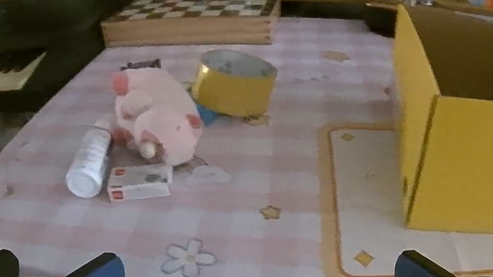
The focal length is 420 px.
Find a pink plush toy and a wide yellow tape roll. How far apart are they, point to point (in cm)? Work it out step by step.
Pink plush toy: pixel (158, 121), depth ≈ 35.8 cm
Wide yellow tape roll: pixel (232, 83), depth ≈ 41.7 cm
Difference across the image ≈ 7.5 cm
Depth difference = 41.7 - 35.8 = 5.9 cm
Total distance = sqrt(difference across the image^2 + depth difference^2) = sqrt(7.5^2 + 5.9^2) = 9.5 cm
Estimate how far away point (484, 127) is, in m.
0.245
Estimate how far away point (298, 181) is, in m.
0.366
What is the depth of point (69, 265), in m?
0.293
